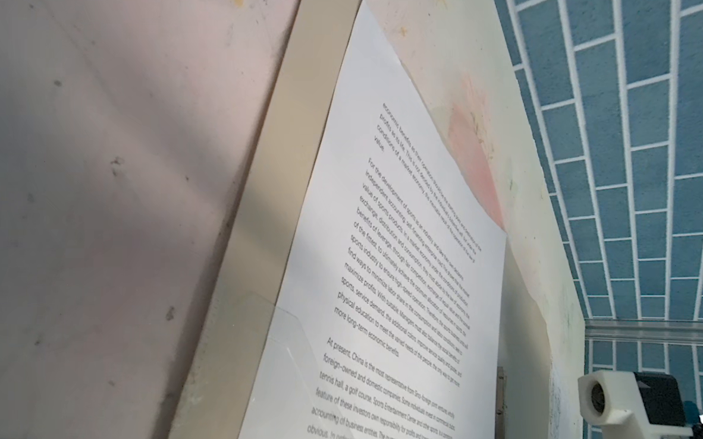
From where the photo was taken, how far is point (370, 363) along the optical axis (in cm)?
18.0

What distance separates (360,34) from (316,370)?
5.75 inches

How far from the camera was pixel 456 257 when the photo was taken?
280 millimetres

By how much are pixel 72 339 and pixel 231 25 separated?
0.102 metres

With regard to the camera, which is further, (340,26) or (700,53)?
(700,53)

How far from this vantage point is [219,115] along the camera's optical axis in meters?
0.127

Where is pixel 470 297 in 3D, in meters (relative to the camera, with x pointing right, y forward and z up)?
(0.086, 0.296, -0.056)

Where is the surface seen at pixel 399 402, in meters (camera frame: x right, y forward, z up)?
(0.025, 0.199, -0.089)

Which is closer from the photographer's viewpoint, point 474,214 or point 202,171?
point 202,171

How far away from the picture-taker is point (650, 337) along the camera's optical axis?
84.5 cm

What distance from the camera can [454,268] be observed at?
0.276 meters

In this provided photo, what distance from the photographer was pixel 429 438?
223mm

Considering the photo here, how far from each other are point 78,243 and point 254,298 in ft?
0.181

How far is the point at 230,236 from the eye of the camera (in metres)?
0.124

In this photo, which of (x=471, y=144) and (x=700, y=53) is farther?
(x=700, y=53)

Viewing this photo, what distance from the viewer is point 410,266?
0.222m

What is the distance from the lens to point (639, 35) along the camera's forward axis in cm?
44.9

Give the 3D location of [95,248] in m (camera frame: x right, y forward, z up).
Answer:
(-0.062, 0.090, -0.007)

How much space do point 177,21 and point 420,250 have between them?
0.161 meters

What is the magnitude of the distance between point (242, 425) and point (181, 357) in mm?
31

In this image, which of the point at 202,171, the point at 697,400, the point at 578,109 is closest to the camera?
the point at 202,171

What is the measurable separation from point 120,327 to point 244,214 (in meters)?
0.051

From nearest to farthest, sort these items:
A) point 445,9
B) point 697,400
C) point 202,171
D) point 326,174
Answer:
point 202,171
point 326,174
point 445,9
point 697,400
